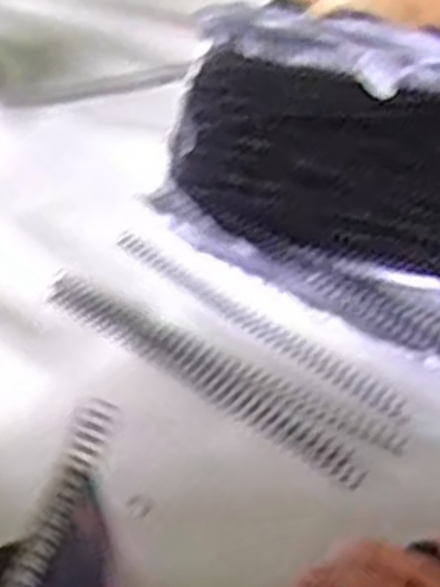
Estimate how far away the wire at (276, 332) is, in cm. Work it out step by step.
Edge pixels: (118, 240), (410, 415)
True span ≈ 20.5 cm
Span in the image = √((410 - 118)² + (415 - 240)²) = 340 px
Focal length ≈ 990 px
Depth = focal length × true span / span in the image = 990 × 20.5 / 340 = 59.7 cm
